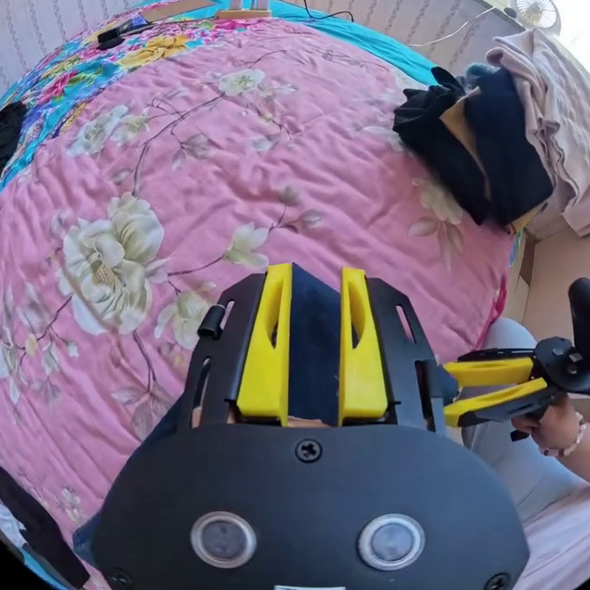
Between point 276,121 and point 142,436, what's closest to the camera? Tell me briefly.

Point 142,436 is nearer.

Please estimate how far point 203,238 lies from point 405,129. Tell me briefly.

Looks like 34.1 cm.

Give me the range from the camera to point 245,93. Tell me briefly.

Estimated at 32.6 cm.

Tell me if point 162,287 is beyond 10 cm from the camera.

Yes

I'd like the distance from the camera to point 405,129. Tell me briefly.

Roughly 28.5 cm.

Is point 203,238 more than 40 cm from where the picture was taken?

No

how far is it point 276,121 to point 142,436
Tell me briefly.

That's roughly 47.9 cm.

